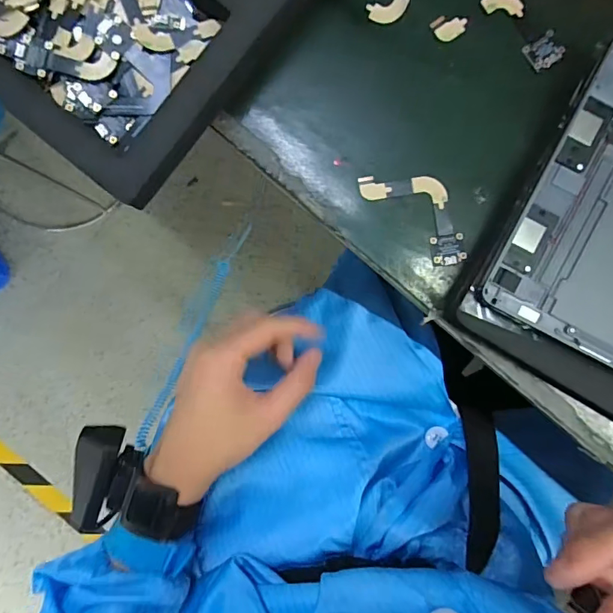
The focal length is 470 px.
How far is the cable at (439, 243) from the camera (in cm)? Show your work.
Endpoints: (368, 175), (461, 264)
Actual size ≈ 8.1 cm
Apparent size = sqrt((461 - 368)^2 + (264 - 175)^2) = 129 px
Depth = focal length * actual size / apparent size = 470 * 8.1 / 129 = 29.5 cm
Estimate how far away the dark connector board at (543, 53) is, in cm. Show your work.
Endpoints: (532, 68), (564, 46)
Actual size ≈ 2.4 cm
Apparent size = sqrt((564 - 532)^2 + (68 - 46)^2) = 39 px
Depth = focal length * actual size / apparent size = 470 * 2.4 / 39 = 28.9 cm
